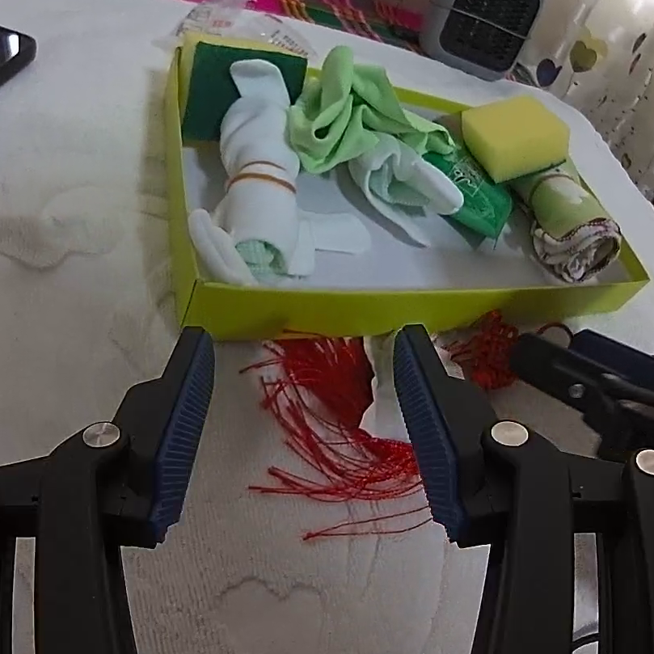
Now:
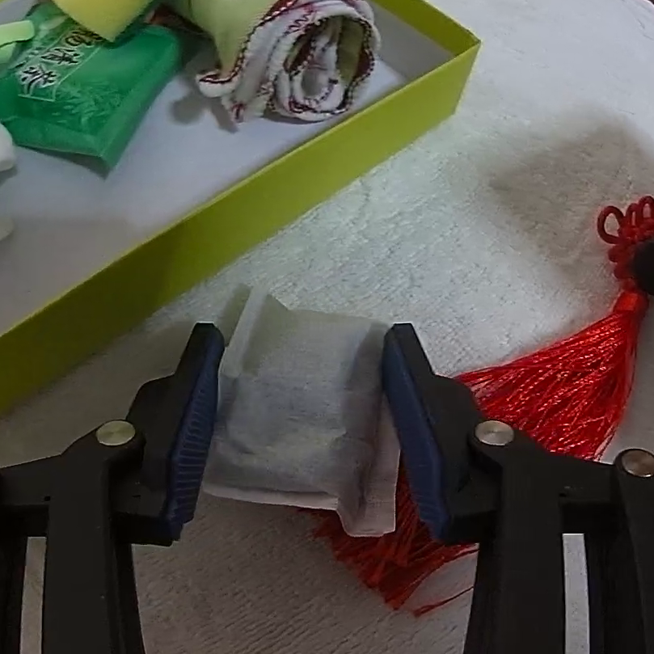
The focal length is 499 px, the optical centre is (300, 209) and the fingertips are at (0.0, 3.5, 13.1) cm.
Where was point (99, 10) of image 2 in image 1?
[504, 165]
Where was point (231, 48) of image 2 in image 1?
[563, 227]
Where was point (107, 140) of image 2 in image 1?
[496, 234]
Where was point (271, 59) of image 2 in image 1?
[580, 243]
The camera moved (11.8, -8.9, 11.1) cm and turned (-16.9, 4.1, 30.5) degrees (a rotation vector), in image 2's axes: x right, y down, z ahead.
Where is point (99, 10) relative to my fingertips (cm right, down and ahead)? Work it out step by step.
Match in image 1: (504, 165)
Lens distortion: too large to triangulate
Estimated depth ≈ 14.8 cm
Right of the camera ≈ -6.7 cm
Down from the camera ≈ -6.7 cm
From the fingertips = (right, down, depth) - fingertips = (-6.7, -6.7, 14.8) - (0.0, 3.5, 13.1) = (-6.7, -10.2, 1.7) cm
Between the fingers? no
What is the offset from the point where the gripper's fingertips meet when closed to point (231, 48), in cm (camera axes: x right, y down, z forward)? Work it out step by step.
Match in image 1: (563, 227)
Lens distortion: too large to triangulate
Estimated depth ≈ 13.6 cm
Right of the camera ≈ -2.0 cm
Down from the camera ≈ -4.6 cm
From the fingertips = (right, down, depth) - fingertips = (-2.0, -4.6, 13.6) - (0.0, 3.5, 13.1) = (-2.0, -8.1, 0.5) cm
Between the fingers? no
